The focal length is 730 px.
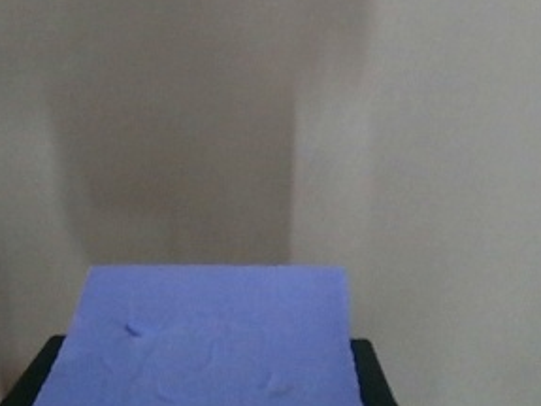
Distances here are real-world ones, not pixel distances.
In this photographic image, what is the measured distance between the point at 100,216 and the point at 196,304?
0.086m

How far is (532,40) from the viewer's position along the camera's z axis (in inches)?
8.40

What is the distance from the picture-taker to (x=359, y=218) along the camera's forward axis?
0.234 m

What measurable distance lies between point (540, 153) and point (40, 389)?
164 mm

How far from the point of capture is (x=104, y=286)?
15.8 cm

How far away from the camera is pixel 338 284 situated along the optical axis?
16.3cm

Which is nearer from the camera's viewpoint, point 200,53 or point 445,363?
point 200,53

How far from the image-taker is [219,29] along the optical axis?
8.15 inches

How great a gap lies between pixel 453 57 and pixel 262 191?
7.0 cm

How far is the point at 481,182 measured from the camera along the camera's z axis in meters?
0.231

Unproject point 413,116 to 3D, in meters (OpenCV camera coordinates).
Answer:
(0.043, -0.027, 0.221)

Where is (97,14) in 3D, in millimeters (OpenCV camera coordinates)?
(-50, -54, 203)

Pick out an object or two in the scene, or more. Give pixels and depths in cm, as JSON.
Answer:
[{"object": "purple block", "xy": [193, 389], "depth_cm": 12.8}]

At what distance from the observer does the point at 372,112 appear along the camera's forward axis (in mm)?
220

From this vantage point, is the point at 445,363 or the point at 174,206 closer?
the point at 174,206

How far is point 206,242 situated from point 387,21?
8.8 centimetres

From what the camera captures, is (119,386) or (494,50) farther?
(494,50)

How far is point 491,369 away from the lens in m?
0.260
